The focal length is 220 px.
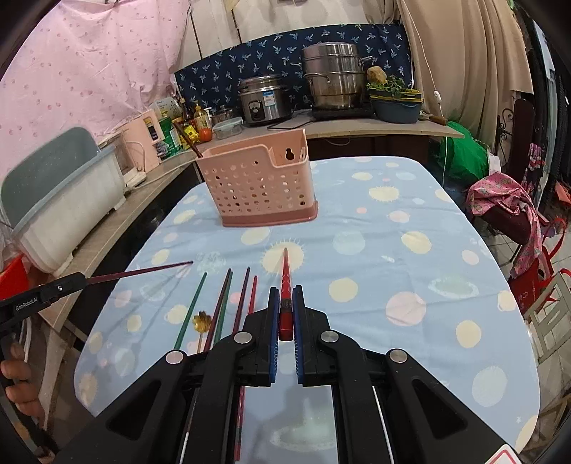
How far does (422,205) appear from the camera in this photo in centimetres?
34.9

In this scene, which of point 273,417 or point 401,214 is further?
point 401,214

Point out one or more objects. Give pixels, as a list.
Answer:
- red chopstick (286, 275)

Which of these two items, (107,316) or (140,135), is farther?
(140,135)

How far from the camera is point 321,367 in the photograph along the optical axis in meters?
0.062

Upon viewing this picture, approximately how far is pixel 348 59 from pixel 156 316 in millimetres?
1054

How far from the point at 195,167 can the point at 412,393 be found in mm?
952

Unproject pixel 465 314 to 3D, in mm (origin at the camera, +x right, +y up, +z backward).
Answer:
(207, -87, -183)

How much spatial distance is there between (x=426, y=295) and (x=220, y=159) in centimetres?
35.1

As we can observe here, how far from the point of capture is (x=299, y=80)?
3.439 ft

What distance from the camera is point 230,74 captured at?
3.391 ft

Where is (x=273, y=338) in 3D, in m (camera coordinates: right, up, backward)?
(-0.005, -0.037, -0.076)

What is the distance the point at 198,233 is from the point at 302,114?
1005 mm

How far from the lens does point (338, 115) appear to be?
33.14 inches

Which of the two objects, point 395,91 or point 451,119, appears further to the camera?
point 451,119

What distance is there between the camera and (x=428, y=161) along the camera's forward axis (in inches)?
34.03

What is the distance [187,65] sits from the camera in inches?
38.49

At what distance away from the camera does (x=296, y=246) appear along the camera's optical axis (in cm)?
33.4
